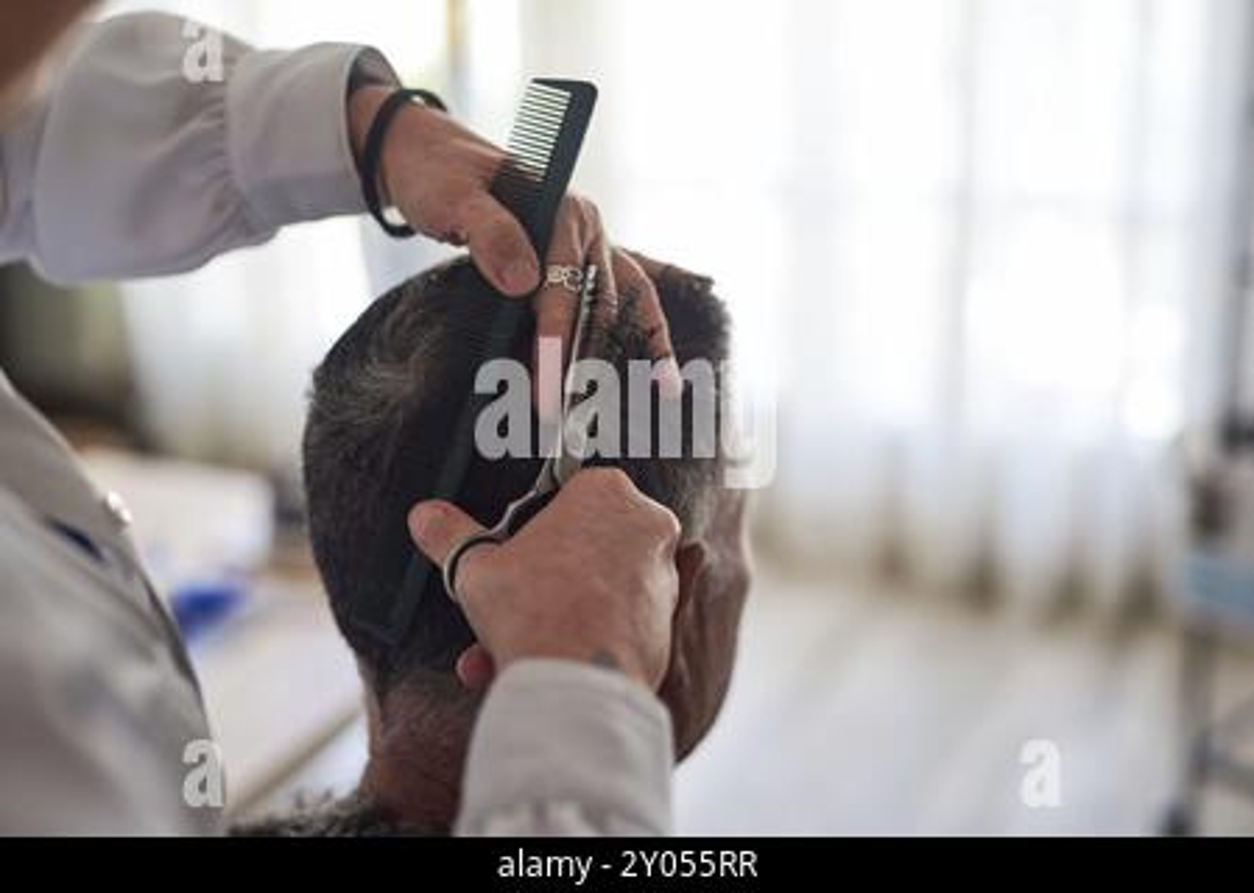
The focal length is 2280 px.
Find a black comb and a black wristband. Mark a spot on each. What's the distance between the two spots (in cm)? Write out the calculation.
Black comb: pixel (534, 207), depth ≈ 83.1 cm
Black wristband: pixel (378, 154), depth ≈ 87.6 cm
Difference across the image ≈ 6.7 cm
Depth difference = 87.6 − 83.1 = 4.5 cm
Straight-line distance = √(difference across the image² + depth difference²) = √(6.7² + 4.5²) = 8.1 cm
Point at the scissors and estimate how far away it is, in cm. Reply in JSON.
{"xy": [562, 445], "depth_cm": 82.5}
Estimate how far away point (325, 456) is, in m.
0.89
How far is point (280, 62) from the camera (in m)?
0.90
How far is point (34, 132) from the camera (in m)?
0.90
